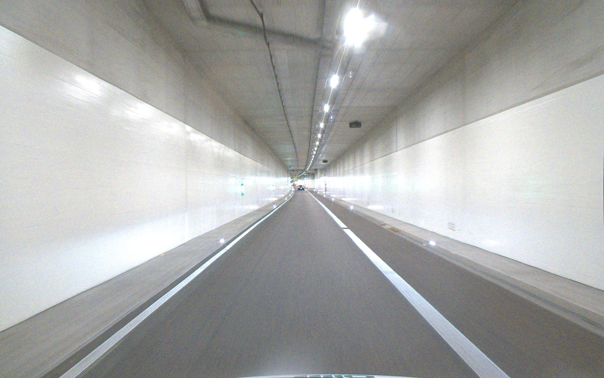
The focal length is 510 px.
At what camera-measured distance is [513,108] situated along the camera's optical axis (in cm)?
1055

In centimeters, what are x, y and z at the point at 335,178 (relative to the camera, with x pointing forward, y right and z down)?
(6936, 395, -92)

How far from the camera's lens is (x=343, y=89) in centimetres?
1843

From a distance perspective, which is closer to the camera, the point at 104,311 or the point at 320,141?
the point at 104,311

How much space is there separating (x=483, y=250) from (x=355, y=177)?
104 ft

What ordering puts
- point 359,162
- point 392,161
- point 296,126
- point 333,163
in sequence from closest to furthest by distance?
point 392,161 → point 296,126 → point 359,162 → point 333,163

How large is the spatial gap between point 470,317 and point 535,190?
4.51 metres

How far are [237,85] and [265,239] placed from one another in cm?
606

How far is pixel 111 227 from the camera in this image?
8181 millimetres

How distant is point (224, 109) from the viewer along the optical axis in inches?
808

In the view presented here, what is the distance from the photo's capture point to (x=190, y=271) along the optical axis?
361 inches

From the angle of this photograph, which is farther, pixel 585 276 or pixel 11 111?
pixel 585 276

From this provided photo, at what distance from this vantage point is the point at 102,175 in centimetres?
786

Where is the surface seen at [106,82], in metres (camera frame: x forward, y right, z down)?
(8.06, -3.18, -1.56)

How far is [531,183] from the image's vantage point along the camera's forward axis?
9832 millimetres

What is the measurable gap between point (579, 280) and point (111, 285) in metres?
7.28

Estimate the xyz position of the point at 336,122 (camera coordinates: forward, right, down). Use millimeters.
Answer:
(28629, 1672, -3414)

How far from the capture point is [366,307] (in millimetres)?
6564

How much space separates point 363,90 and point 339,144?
24.3m

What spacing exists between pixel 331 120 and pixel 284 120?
2672 millimetres

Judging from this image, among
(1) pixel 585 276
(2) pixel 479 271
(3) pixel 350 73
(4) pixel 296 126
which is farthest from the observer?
(4) pixel 296 126

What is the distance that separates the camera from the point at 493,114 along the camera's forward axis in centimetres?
1171

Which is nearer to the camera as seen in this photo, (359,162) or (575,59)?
(575,59)
